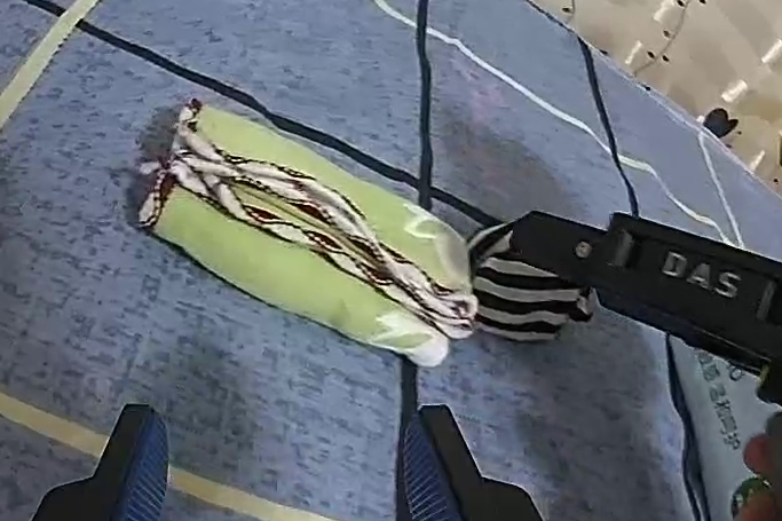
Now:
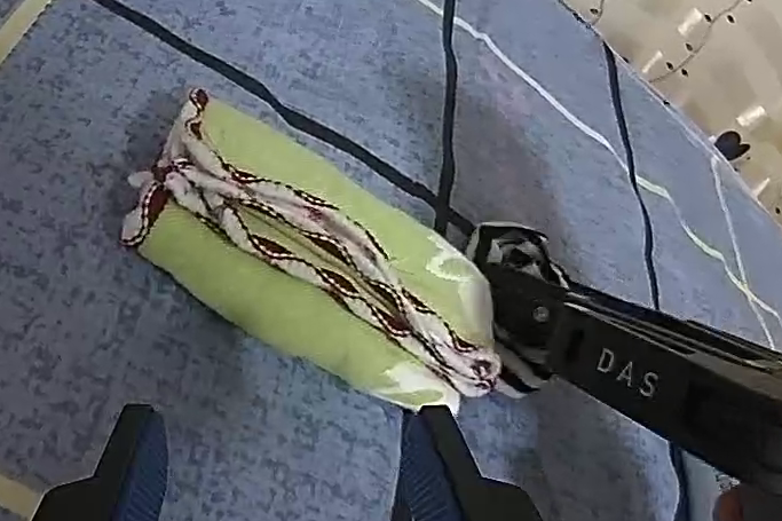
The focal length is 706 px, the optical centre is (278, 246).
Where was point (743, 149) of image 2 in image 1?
[732, 124]
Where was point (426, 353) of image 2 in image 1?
[409, 299]
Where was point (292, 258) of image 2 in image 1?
[281, 222]
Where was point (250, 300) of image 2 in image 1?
[252, 266]
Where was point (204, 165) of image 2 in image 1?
[200, 152]
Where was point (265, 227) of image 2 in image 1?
[255, 199]
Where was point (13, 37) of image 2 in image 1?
[33, 72]
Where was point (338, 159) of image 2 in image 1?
[323, 152]
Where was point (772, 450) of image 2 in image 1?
moved
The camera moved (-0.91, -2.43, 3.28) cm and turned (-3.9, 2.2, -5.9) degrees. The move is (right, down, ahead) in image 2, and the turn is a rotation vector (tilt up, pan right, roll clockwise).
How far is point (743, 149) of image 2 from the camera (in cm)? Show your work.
Same point in image 1: (732, 124)
Lens distortion: too large to triangulate
Estimated depth ≈ 62.8 cm
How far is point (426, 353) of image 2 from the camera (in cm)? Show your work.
Same point in image 1: (409, 299)
Lens distortion: small
With the camera's turn undone = (409, 299) rotated by (3.9, -2.2, 5.9) degrees = (377, 262)
Parallax in y = 262 − 353 = -91 px
Pixels from centre = 262 − 246 = 16 px
Depth = (focal length × move down − pixels from centre × move ahead) ÷ parallax = (706 × (-2.43) − 16 × 3.28) ÷ (-91) = (-1715.58 − 52.48) ÷ (-91) = -1768.06 ÷ (-91) = 19.4 cm
